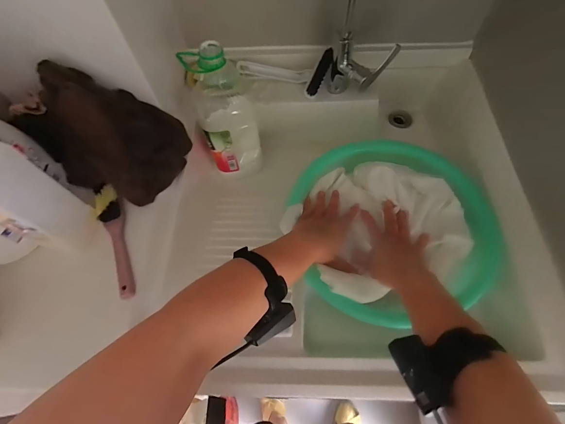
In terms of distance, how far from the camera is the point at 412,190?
558 millimetres

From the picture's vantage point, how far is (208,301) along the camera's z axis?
30.0 centimetres

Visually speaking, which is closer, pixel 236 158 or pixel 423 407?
pixel 423 407

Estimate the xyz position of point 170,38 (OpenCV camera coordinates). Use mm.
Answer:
(-242, -374, 642)

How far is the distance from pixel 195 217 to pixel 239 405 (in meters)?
0.987

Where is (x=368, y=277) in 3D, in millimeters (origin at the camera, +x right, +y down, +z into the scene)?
(138, 106, 481)

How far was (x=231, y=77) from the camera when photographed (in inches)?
26.26

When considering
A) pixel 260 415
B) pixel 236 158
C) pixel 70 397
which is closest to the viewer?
pixel 70 397

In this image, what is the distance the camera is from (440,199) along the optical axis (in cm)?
53.5

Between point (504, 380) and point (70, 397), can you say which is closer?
point (70, 397)

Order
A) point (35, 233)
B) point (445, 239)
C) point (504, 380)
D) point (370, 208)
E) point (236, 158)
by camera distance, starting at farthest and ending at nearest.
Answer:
point (236, 158) → point (370, 208) → point (445, 239) → point (35, 233) → point (504, 380)

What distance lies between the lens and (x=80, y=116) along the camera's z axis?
48.7 cm

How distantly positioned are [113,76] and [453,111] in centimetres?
68.5

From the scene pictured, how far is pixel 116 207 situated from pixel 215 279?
30.6 cm

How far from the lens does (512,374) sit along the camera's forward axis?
0.269m

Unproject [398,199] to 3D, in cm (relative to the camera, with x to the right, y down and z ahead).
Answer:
(22.3, -2.4, 56.9)

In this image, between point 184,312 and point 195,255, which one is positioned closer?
point 184,312

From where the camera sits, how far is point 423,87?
0.715m

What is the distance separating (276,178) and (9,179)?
0.509m

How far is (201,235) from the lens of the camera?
0.564 m

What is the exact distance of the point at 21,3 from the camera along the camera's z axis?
58.2cm

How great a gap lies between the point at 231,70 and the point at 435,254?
1.875 ft

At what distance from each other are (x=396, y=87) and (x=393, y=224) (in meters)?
0.396
